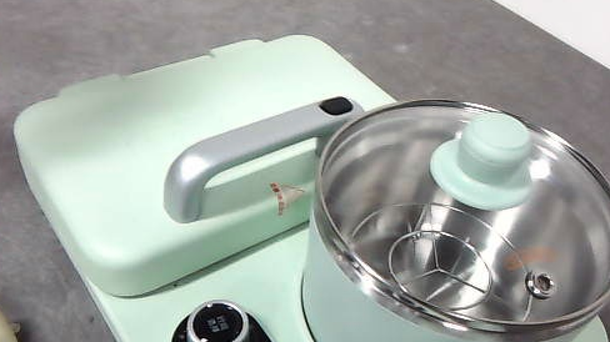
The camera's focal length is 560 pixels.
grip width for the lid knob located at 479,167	0.04 m
